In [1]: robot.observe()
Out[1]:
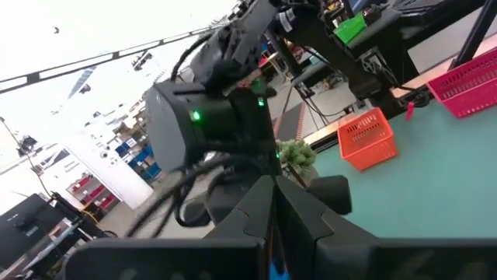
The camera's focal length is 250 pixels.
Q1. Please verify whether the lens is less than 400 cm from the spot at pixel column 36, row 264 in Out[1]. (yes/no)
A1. yes

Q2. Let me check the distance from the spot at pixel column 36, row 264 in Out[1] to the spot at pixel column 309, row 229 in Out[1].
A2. 333.4 cm

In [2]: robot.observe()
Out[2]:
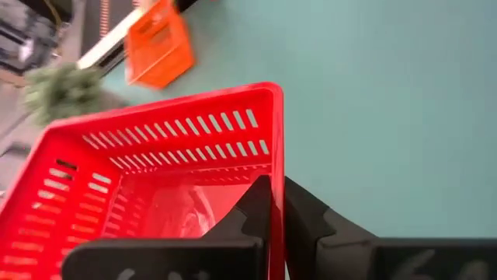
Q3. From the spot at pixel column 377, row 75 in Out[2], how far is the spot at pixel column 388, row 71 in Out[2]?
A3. 1.1 cm

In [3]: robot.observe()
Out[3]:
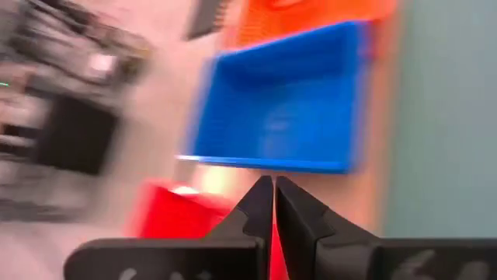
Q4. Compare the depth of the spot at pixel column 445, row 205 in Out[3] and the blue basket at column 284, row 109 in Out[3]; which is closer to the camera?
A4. the spot at pixel column 445, row 205 in Out[3]

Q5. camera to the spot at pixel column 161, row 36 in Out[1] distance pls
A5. 399.9 cm

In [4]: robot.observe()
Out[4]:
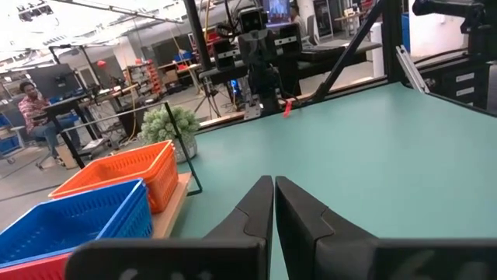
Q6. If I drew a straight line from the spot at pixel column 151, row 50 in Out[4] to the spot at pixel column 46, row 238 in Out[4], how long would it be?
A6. 378.0 cm

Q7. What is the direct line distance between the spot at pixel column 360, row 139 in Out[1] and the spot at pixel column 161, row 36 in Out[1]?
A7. 411.4 cm

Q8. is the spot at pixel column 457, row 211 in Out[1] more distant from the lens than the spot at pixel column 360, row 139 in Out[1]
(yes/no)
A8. no

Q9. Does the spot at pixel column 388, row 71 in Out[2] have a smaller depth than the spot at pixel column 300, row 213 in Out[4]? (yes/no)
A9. no

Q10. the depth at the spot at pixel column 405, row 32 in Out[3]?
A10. 27.3 cm

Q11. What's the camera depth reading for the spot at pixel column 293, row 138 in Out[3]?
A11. 28.1 cm

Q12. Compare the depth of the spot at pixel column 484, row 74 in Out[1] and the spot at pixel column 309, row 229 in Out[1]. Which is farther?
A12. the spot at pixel column 484, row 74 in Out[1]

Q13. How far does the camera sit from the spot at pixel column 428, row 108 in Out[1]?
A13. 57.5 cm

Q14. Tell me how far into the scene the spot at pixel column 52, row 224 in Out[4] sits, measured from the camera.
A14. 34.1 cm

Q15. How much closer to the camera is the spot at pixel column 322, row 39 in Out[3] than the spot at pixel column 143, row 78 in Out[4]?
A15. 342.0 cm

